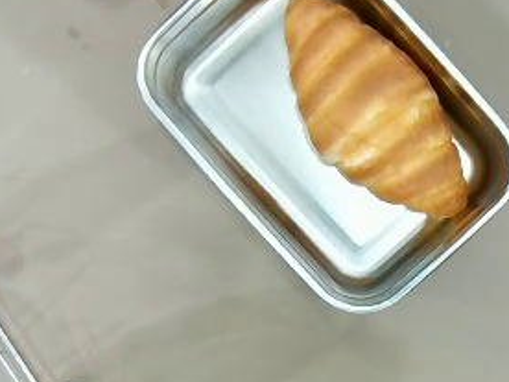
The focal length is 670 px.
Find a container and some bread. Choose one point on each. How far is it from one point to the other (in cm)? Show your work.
Container: pixel (214, 67), depth ~ 37.7 cm
Bread: pixel (369, 107), depth ~ 33.5 cm
Gap across the image ~ 9.4 cm
Depth gap = 37.7 - 33.5 = 4.2 cm
Total distance = sqrt(gap across the image**2 + depth gap**2) = sqrt(9.4**2 + 4.2**2) = 10.3 cm
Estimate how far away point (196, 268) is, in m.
0.389
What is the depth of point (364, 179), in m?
0.356
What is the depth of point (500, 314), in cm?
38.9
